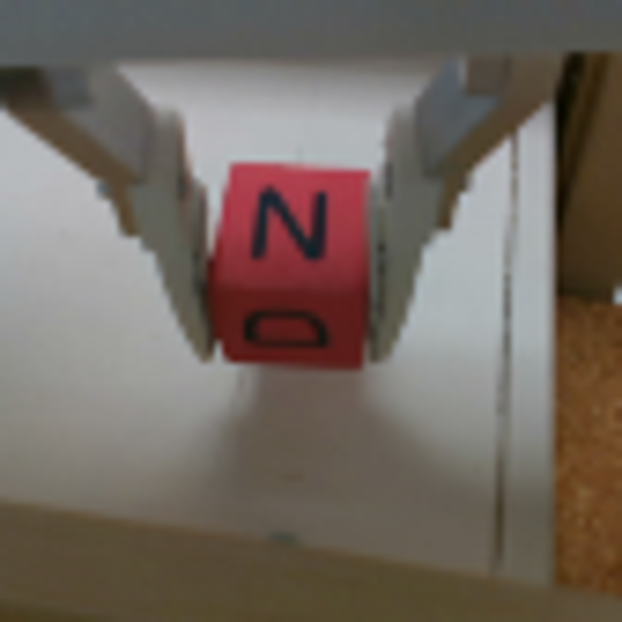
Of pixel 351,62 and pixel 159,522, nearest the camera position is pixel 159,522.
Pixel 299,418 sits 21.1 cm from the camera.
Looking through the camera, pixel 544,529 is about 19.0 cm away.
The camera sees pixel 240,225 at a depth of 18.6 cm.
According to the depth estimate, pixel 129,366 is 22.3 cm from the camera.
